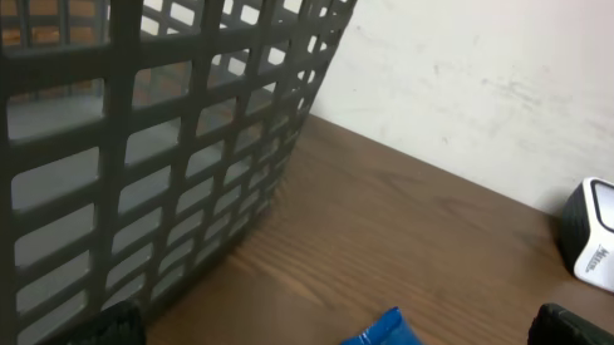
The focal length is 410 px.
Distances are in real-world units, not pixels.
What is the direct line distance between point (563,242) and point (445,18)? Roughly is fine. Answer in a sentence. distance from point (563,242) to point (445,18) is roughly 0.33 m
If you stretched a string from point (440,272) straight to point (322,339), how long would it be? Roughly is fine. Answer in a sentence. A straight line from point (440,272) to point (322,339) would be 0.16 m long.
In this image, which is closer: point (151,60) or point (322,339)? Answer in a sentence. Of point (151,60) and point (322,339), nearest the camera position is point (151,60).
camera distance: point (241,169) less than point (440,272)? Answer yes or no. yes
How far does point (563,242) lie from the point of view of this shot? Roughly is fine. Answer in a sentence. Measured from the camera, point (563,242) is 0.50 m away.
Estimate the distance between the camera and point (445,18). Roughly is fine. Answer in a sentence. The distance from the camera to point (445,18) is 0.52 m.
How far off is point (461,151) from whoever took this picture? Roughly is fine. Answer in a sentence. Point (461,151) is at a depth of 0.59 m.
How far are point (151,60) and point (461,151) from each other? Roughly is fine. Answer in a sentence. Point (151,60) and point (461,151) are 0.53 m apart.
